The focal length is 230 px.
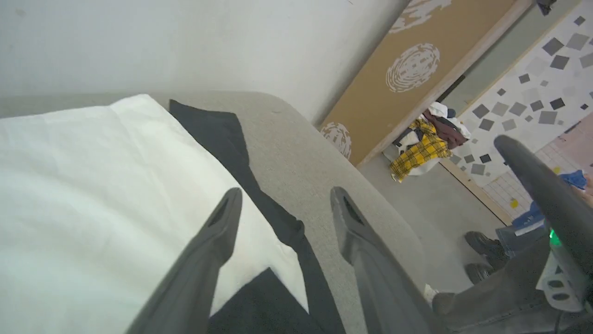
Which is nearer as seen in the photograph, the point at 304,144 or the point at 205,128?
the point at 205,128

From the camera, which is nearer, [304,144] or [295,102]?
[304,144]

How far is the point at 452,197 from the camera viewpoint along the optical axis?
1.537 meters

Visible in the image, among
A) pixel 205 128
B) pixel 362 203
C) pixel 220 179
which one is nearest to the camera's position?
pixel 220 179

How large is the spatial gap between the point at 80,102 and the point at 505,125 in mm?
1979

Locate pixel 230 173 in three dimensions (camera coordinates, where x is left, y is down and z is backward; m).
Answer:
(0.078, 0.014, -0.275)

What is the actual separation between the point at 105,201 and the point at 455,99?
188.4 cm

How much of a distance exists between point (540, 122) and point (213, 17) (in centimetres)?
187.8

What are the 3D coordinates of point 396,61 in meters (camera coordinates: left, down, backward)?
(-0.368, -0.362, -0.813)

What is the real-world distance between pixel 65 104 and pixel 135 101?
0.242 ft

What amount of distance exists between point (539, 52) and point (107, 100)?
1.977 metres

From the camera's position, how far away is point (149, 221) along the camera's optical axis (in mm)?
200

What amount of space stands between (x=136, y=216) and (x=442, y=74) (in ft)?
2.946

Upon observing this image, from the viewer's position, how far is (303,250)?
24.9cm

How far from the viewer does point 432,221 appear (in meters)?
1.231

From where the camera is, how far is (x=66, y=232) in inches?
6.49

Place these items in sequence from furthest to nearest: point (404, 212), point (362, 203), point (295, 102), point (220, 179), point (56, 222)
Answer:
1. point (404, 212)
2. point (295, 102)
3. point (362, 203)
4. point (220, 179)
5. point (56, 222)

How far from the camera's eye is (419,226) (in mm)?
1152

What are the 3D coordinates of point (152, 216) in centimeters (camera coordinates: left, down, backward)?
(12.9, 5.0, -20.4)

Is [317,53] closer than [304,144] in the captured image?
No

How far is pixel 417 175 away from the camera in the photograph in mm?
1486

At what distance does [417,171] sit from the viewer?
135.7cm

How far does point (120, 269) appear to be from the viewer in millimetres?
165
